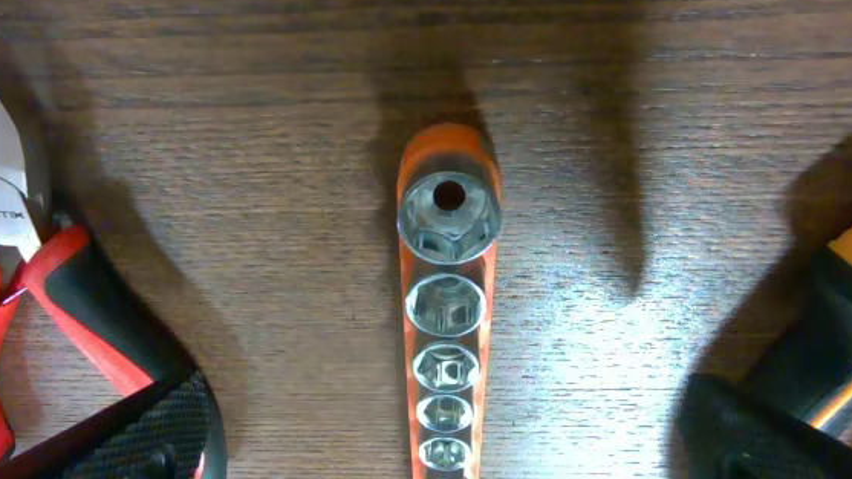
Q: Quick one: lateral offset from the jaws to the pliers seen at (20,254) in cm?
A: The lateral offset of the pliers seen at (20,254) from the gripper fingertips is 8.2 centimetres left.
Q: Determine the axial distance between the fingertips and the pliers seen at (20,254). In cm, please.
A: Along where the gripper points, the separation between its tips and the pliers seen at (20,254) is 1.2 centimetres.
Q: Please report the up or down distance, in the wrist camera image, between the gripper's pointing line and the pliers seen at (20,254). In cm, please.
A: From the hand camera's perspective, the pliers seen at (20,254) is offset from the gripper centerline by 2.4 centimetres up.
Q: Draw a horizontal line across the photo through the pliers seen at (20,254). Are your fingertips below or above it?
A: The fingertips appear below the pliers seen at (20,254) in the photo.
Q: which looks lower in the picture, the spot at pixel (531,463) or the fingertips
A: The spot at pixel (531,463) is lower in the picture.
